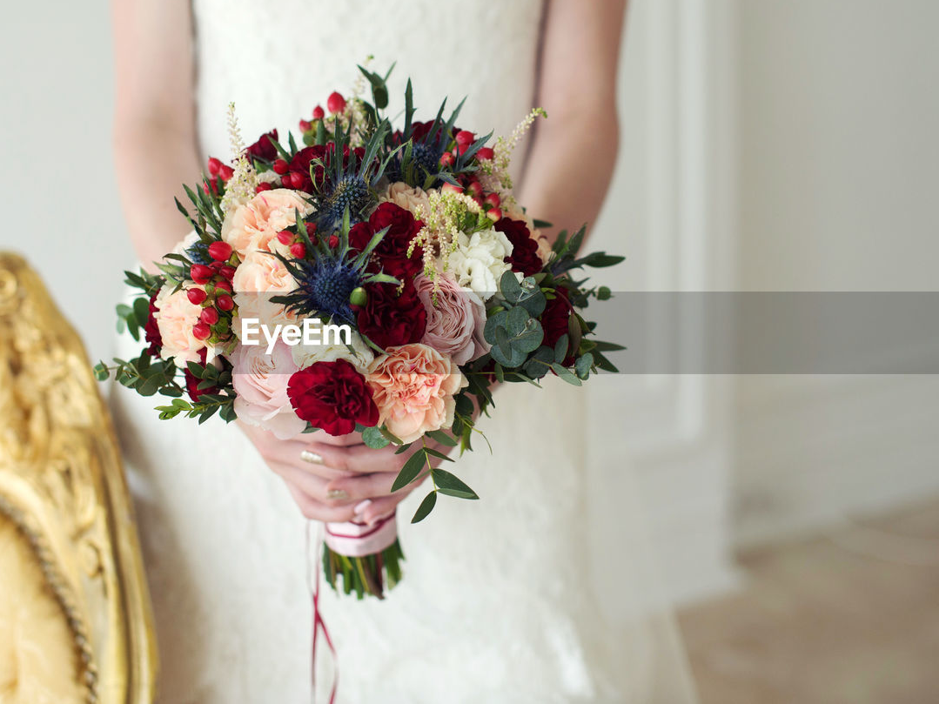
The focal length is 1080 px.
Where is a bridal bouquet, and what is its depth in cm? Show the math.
Position in the image: (365, 298)
Endpoints: (97, 370), (619, 258)
Size in pixels = sqrt((619 - 97)^2 + (370 - 258)^2) = 534 px
True size: about 34.3 cm
Distance = focal length * true size / size in pixels = 1080 * 34.3 / 534 = 69.4 cm
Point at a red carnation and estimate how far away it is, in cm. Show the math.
Position in the image: (332, 397)
Endpoints: (290, 378), (378, 417)
Size in pixels = sqrt((378 - 290)^2 + (417 - 378)^2) = 96 px
True size: about 5.8 cm
Distance = focal length * true size / size in pixels = 1080 * 5.8 / 96 = 65.2 cm
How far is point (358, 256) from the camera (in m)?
0.659
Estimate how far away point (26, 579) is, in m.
0.897
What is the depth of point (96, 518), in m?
0.929
